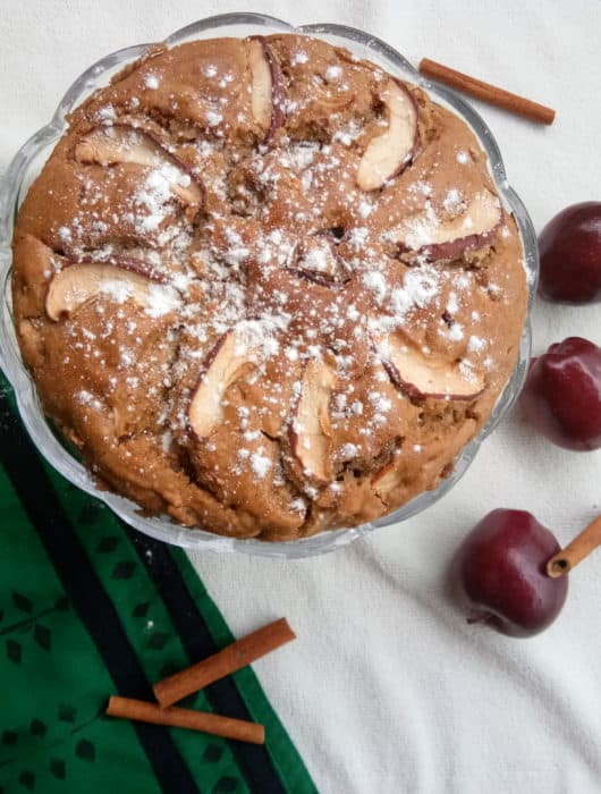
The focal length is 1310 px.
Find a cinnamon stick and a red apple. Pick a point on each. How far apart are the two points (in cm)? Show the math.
Cinnamon stick: pixel (186, 719), depth ≈ 65.4 cm
Red apple: pixel (509, 574), depth ≈ 64.2 cm
Gap in the image plane ≈ 17.6 cm
Depth gap = 65.4 - 64.2 = 1.2 cm
Distance = √(gap in the image plane² + depth gap²) = √(17.6² + 1.2²) = 17.6 cm
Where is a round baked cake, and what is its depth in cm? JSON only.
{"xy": [267, 285], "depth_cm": 53.7}
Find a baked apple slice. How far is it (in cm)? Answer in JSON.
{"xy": [138, 154], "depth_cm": 54.4}
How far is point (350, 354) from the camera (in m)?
0.54
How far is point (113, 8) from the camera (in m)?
0.66
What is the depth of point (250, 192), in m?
0.55
